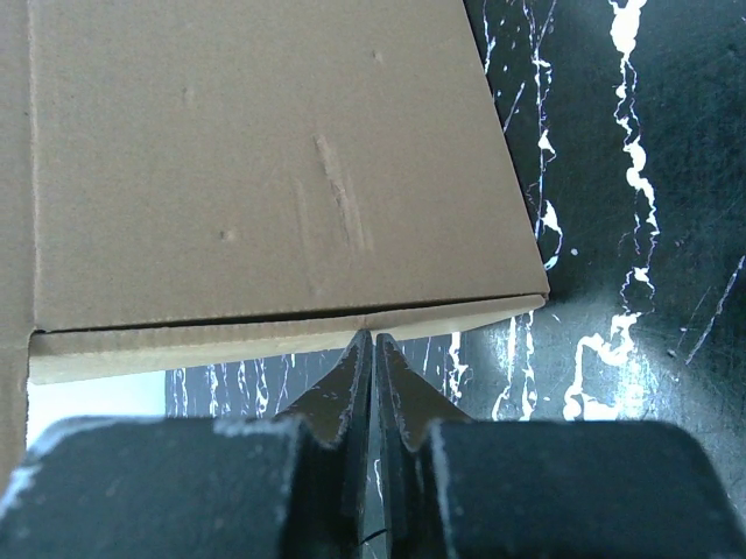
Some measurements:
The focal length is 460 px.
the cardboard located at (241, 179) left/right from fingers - left: 4.0 centimeters
